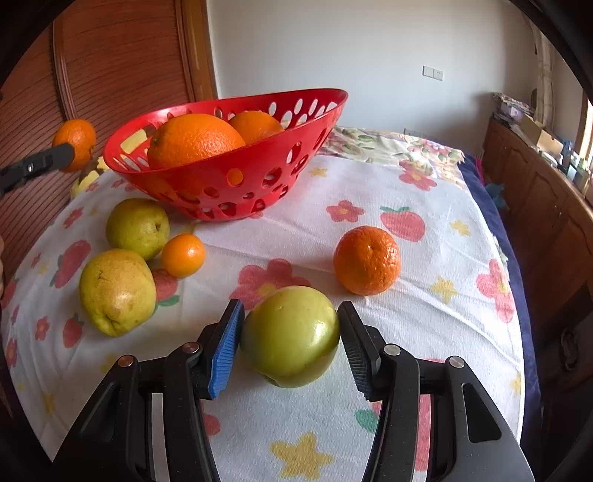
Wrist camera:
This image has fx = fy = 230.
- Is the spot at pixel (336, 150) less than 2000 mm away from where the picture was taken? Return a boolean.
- True
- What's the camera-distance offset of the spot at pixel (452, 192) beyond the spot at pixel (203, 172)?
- 113 mm
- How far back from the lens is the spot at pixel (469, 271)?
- 155 mm
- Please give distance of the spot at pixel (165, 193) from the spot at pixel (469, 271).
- 253 mm
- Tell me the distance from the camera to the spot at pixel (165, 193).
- 141 mm
